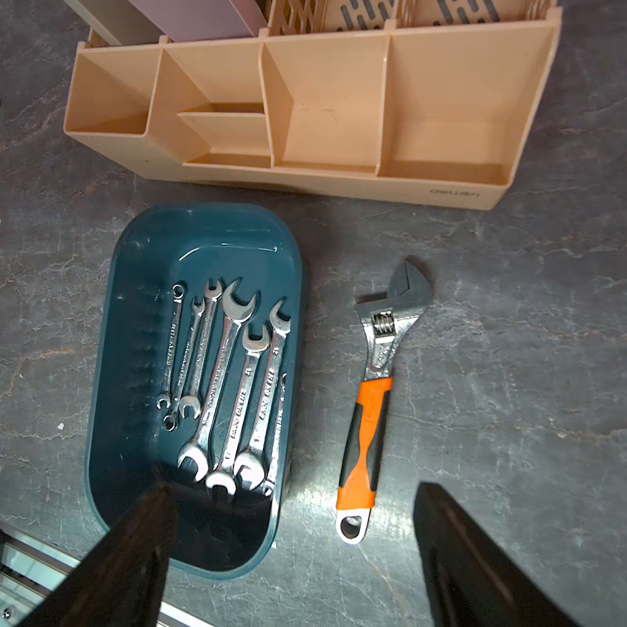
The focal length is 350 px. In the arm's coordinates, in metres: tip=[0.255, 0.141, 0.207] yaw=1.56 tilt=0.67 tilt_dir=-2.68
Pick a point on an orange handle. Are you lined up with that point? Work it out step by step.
Orange handle: pixel (363, 449)
Where the gripper would land if lowered straight down: (372, 410)
Offset right in the image ≈ -0.008 m
Offset up in the image ≈ -0.027 m
Image right, in the arm's axes = (cos(yaw), sin(yaw)) = (cos(1.56), sin(1.56)) = (0.011, 1.000)
Image up, in the arm's axes = (-sin(yaw), cos(yaw)) = (-1.000, 0.011)
Move = offset right × image right + offset up × image up = -0.008 × (0.011, 1.000) + (-0.027) × (-1.000, 0.011) = (0.027, -0.008) m
Goal = tip + move = (0.255, 0.141) + (0.027, -0.008) = (0.282, 0.133) m
Length of the move = √(0.027² + (-0.008)²) = 0.028 m
Lined up (within 0.02 m)? 0.028 ≥ 0.02, so no
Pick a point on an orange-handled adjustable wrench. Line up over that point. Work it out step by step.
Orange-handled adjustable wrench: pixel (387, 318)
Where the gripper would land if lowered straight down: (372, 410)
Offset right in the image ≈ 0.012 m
Offset up in the image ≈ 0.066 m
Image right, in the arm's axes = (cos(yaw), sin(yaw)) = (cos(1.56), sin(1.56)) = (0.011, 1.000)
Image up, in the arm's axes = (-sin(yaw), cos(yaw)) = (-1.000, 0.011)
Move = offset right × image right + offset up × image up = 0.012 × (0.011, 1.000) + 0.066 × (-1.000, 0.011) = (-0.066, 0.013) m
Goal = tip + move = (0.255, 0.141) + (-0.066, 0.013) = (0.189, 0.154) m
Length of the move = √((-0.066)² + 0.013²) = 0.067 m
Already lined up (within 0.02 m)? 0.067 ≥ 0.02, so no
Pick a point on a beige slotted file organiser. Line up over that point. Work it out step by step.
Beige slotted file organiser: pixel (353, 104)
Where the gripper would land if lowered straight down: (372, 410)
Offset right in the image ≈ -0.008 m
Offset up in the image ≈ 0.218 m
Image right, in the arm's axes = (cos(yaw), sin(yaw)) = (cos(1.56), sin(1.56)) = (0.011, 1.000)
Image up, in the arm's axes = (-sin(yaw), cos(yaw)) = (-1.000, 0.011)
Move = offset right × image right + offset up × image up = -0.008 × (0.011, 1.000) + 0.218 × (-1.000, 0.011) = (-0.218, -0.006) m
Goal = tip + move = (0.255, 0.141) + (-0.218, -0.006) = (0.037, 0.135) m
Length of the move = √((-0.218)² + (-0.006)²) = 0.218 m
Already lined up (within 0.02 m)? 0.218 ≥ 0.02, so no
